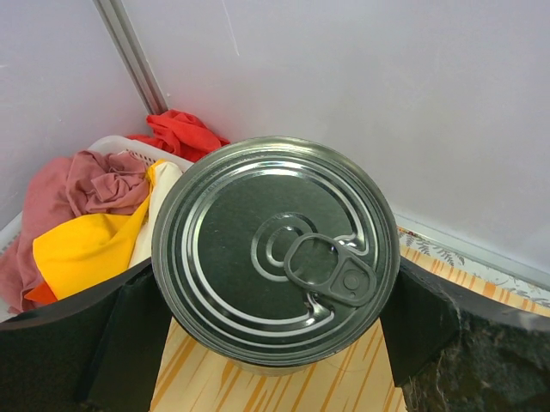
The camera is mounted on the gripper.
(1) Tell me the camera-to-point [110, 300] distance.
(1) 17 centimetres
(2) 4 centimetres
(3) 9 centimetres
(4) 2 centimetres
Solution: (3) 9 centimetres
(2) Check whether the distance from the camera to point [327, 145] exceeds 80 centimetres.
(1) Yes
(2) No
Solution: (2) No
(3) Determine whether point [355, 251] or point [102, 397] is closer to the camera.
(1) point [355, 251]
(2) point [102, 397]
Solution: (2) point [102, 397]
